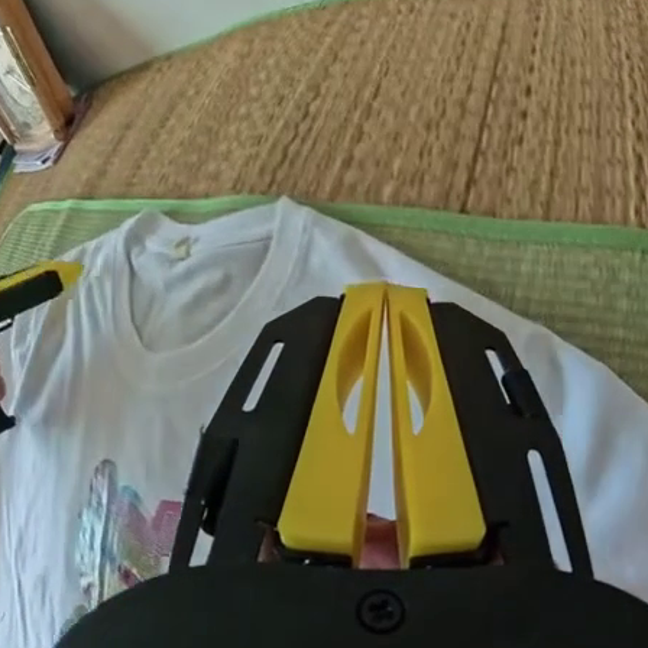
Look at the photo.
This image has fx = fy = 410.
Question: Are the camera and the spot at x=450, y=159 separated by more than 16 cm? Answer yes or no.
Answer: Yes

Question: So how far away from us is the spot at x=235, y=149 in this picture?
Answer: 32.7 cm

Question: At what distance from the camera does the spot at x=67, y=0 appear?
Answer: 44.0 cm

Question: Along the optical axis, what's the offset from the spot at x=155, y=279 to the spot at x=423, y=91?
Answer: -5.6 cm

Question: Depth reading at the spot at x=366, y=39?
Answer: 29.9 cm

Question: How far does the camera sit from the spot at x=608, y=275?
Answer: 15.8 cm

